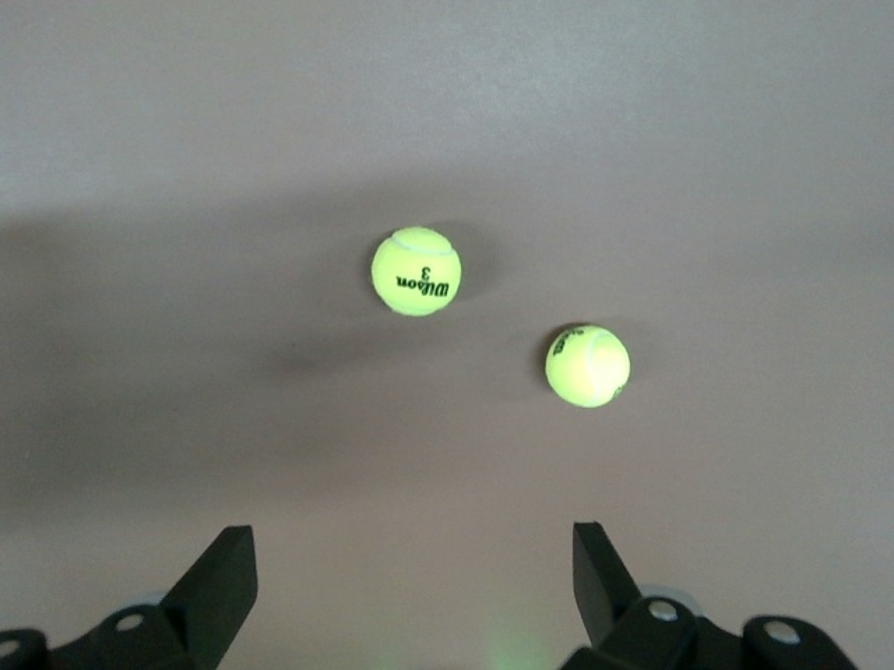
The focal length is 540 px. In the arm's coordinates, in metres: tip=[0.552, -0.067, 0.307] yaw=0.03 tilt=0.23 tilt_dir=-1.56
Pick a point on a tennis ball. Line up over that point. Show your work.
Tennis ball: at (416, 271)
Spot straight below the gripper: (433, 299)
Gap right in the image ~ -0.011 m
Gap up in the image ~ 0.022 m
Image right, in the arm's axes = (cos(yaw), sin(yaw)) = (cos(0.03), sin(0.03)) = (1.000, 0.030)
Image up, in the arm's axes = (-sin(yaw), cos(yaw)) = (-0.030, 1.000)
Move = gap right * image right + gap up * image up = -0.011 * (1.000, 0.030) + 0.022 * (-0.030, 1.000) = (-0.012, 0.022) m
Goal = tip + move = (0.552, -0.067) + (-0.012, 0.022) = (0.540, -0.045) m
Distance to move = sqrt((-0.012)**2 + 0.022**2) = 0.025 m
Lined up before the move (within 0.02 m)? 0.025 >= 0.02, so no
